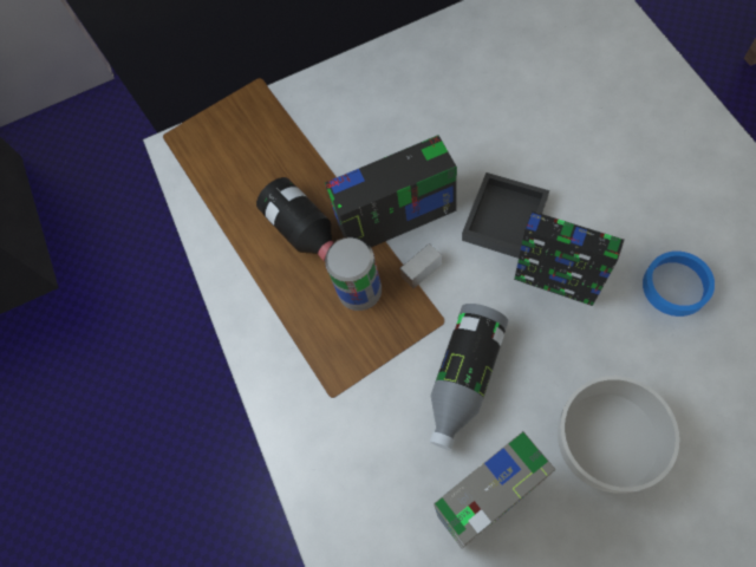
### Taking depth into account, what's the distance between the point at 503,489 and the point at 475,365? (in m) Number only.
0.229

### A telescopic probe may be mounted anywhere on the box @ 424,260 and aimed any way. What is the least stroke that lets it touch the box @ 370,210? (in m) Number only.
0.047

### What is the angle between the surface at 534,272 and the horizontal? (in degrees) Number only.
90

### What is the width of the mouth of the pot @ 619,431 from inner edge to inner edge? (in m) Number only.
0.134

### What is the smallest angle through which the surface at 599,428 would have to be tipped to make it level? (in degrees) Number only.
0

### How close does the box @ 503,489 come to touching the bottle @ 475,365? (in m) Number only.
0.052

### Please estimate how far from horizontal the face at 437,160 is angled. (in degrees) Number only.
0

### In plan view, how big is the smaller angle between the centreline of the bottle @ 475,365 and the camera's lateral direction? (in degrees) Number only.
69

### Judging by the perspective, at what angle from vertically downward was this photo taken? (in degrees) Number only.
23

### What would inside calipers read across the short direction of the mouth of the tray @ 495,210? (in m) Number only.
0.085

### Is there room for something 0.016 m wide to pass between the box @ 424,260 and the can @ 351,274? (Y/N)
Y

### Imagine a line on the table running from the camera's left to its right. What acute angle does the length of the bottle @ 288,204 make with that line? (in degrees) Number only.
49

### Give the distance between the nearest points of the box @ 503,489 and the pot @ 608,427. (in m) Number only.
0.052

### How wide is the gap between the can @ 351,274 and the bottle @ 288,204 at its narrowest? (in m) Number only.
0.028

